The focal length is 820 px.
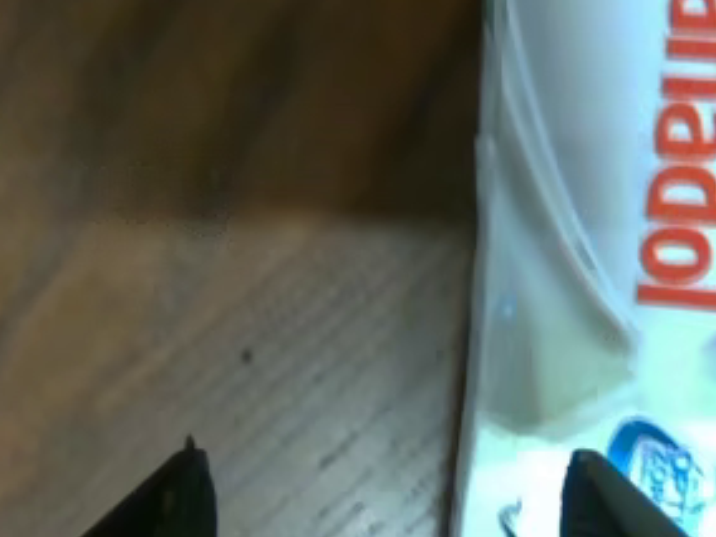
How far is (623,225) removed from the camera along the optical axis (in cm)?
10.0

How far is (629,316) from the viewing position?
102 mm

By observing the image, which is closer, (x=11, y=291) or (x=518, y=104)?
(x=518, y=104)

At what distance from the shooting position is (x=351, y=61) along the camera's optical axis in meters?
0.127

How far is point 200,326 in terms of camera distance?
5.50 inches

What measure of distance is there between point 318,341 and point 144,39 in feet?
0.185

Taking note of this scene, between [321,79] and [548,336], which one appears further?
[321,79]

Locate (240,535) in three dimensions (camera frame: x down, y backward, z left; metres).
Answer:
(0.047, -0.149, 0.021)

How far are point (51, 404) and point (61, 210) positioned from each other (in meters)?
0.035

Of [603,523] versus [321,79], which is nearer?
[603,523]

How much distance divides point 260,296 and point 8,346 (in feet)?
0.148

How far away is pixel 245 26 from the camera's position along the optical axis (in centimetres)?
12.7

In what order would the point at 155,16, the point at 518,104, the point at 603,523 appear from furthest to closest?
the point at 155,16
the point at 518,104
the point at 603,523

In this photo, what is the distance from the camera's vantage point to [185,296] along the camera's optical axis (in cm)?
13.9

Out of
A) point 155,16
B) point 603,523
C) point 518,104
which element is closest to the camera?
point 603,523

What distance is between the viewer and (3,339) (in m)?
0.143

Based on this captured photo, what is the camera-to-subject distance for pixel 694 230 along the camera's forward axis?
3.89 inches

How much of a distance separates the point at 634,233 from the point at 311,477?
0.074 metres

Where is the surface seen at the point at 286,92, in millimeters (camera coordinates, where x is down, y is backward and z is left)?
(-28, -129, 11)

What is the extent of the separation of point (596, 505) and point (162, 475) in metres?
0.044

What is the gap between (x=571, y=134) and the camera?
0.324 feet

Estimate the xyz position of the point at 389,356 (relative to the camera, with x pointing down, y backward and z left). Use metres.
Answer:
(0.015, -0.138, -0.005)
